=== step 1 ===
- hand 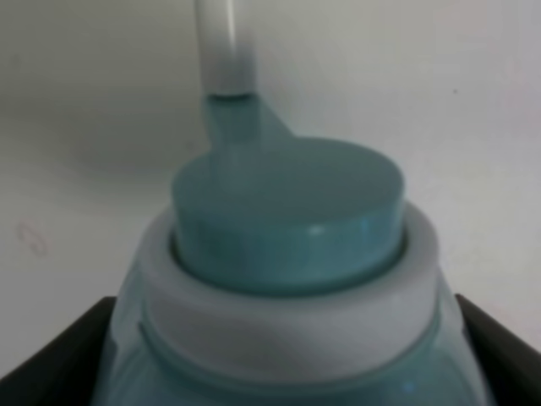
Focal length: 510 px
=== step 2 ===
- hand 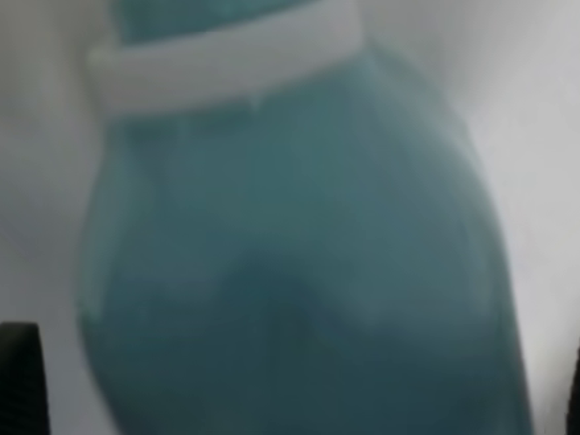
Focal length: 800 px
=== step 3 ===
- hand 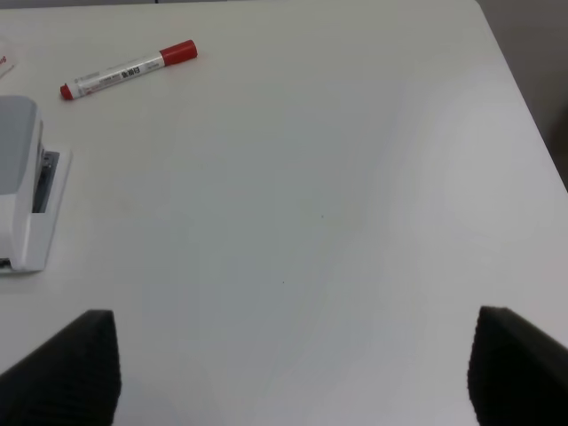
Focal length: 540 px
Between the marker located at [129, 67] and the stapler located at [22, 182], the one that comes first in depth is the stapler.
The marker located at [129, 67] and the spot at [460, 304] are 39.3 cm apart.
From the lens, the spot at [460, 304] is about 41.7 cm away.
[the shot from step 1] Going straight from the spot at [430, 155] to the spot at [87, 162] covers 13.5 cm.
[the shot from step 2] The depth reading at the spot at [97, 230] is 16.5 cm.
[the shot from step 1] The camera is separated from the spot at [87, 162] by 20.1 cm.
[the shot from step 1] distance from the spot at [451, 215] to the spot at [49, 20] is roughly 17.1 cm
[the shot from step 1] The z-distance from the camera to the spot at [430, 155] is 20.5 cm.
